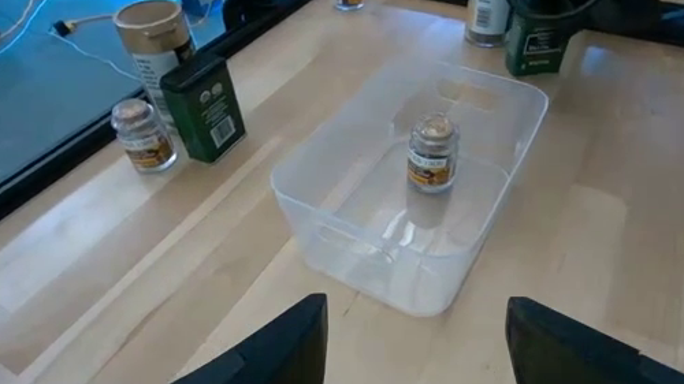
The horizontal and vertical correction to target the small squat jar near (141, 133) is 211 millimetres to the left and 12 millimetres up.
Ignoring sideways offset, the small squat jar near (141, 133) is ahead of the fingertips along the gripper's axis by 303 millimetres.
